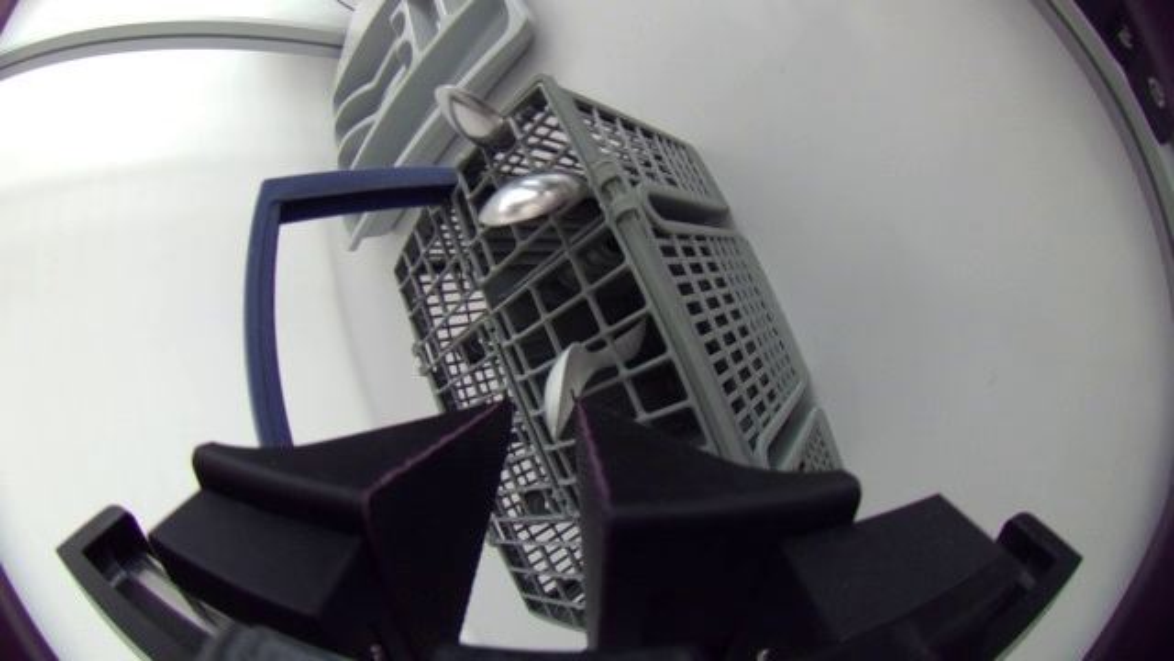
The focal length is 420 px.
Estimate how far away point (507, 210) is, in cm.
11.6
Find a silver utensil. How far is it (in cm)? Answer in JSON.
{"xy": [479, 122], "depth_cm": 14.0}
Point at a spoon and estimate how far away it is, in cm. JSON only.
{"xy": [543, 191], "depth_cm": 11.7}
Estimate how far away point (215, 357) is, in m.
0.493
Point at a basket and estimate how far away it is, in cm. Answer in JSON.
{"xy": [516, 291], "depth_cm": 15.5}
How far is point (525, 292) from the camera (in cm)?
15.3
